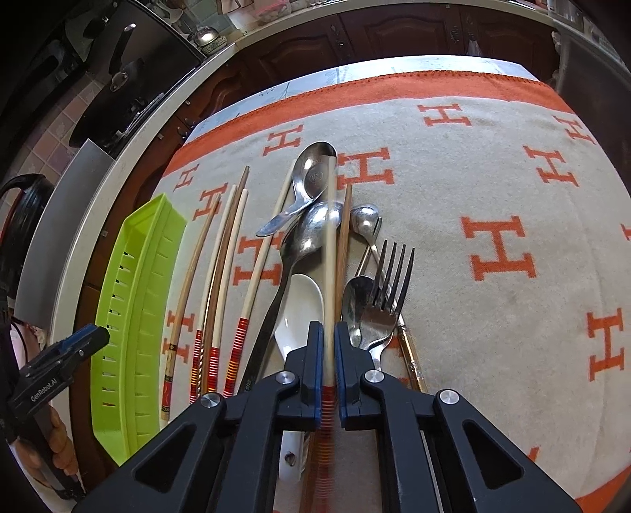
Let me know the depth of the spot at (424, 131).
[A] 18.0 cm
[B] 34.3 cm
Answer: [A] 18.0 cm
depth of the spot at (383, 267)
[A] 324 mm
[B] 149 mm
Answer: [B] 149 mm
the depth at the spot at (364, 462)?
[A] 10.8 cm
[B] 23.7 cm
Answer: [A] 10.8 cm
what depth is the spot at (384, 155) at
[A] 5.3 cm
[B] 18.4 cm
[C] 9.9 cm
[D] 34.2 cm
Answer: [B] 18.4 cm
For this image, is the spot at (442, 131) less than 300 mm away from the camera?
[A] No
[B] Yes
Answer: [B] Yes
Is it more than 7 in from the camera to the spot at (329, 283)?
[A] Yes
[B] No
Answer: [B] No
